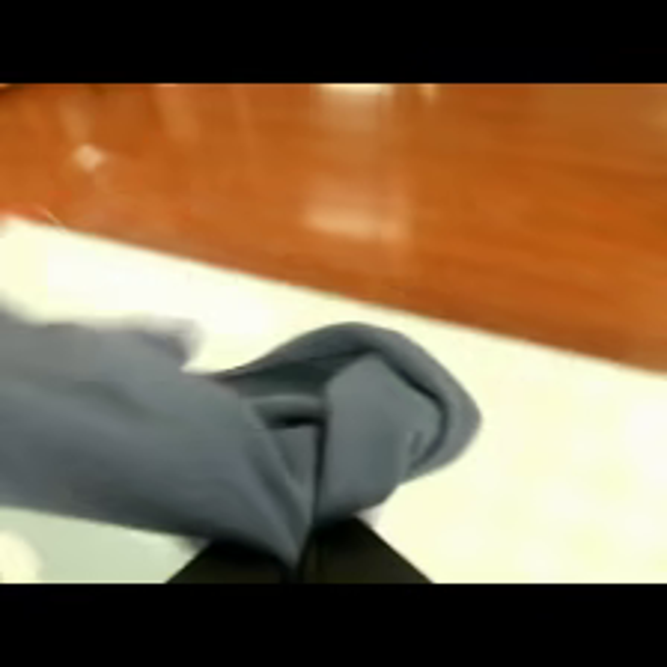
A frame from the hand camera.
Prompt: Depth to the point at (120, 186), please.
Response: 102.7 centimeters

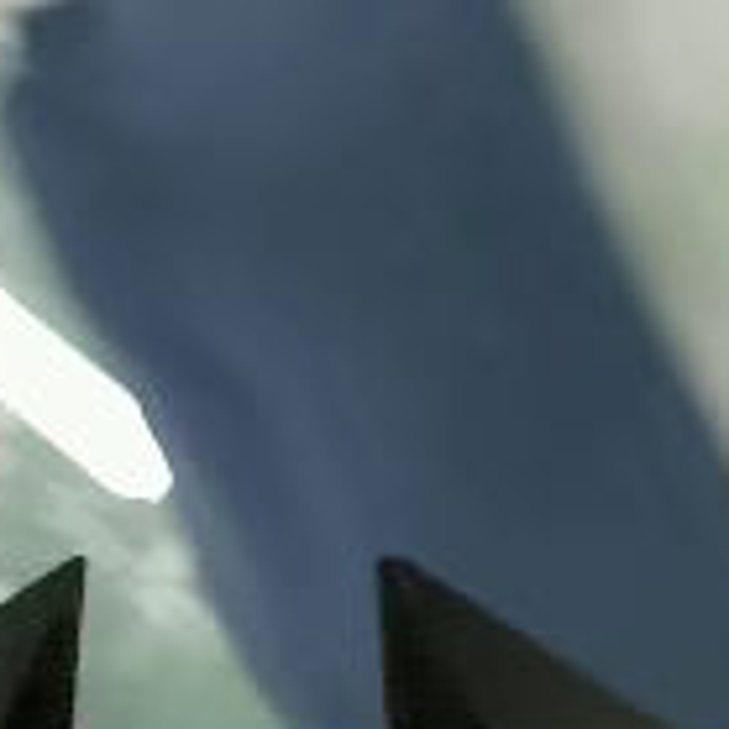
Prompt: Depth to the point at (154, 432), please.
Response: 42.4 centimeters

